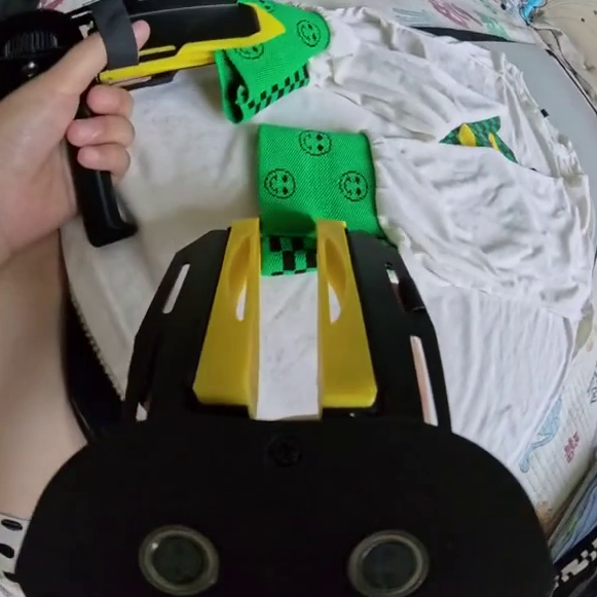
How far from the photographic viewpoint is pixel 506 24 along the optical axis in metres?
0.648

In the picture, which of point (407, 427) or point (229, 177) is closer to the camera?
point (407, 427)

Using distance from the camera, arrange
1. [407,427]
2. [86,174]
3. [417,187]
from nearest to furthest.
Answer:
1. [407,427]
2. [86,174]
3. [417,187]

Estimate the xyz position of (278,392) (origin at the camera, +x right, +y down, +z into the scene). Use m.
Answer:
(-0.015, 0.075, 0.227)

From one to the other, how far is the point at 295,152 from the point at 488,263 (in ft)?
0.846

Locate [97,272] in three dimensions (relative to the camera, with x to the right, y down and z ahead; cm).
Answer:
(-16.3, -1.3, 19.9)

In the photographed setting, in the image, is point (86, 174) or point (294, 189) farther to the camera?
point (294, 189)

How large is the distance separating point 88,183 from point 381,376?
0.209 m

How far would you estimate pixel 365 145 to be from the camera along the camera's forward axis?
25.3 centimetres

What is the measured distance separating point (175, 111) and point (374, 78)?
259 millimetres

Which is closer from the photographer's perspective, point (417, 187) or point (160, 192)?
point (160, 192)

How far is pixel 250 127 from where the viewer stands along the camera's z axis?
24.0 cm

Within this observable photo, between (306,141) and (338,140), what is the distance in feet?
0.110

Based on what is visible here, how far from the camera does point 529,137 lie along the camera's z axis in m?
0.411

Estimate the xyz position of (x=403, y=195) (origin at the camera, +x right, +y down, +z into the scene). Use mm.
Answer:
(107, -99, 264)

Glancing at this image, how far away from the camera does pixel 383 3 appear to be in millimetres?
380

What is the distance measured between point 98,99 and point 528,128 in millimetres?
719

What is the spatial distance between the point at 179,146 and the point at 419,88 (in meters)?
0.334

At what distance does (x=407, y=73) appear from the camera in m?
0.308

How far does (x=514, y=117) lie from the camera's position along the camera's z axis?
39.9 cm

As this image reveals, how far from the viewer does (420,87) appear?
30.8 cm

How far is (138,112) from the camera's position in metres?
0.206

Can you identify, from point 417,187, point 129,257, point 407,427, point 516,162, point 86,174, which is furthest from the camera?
point 516,162
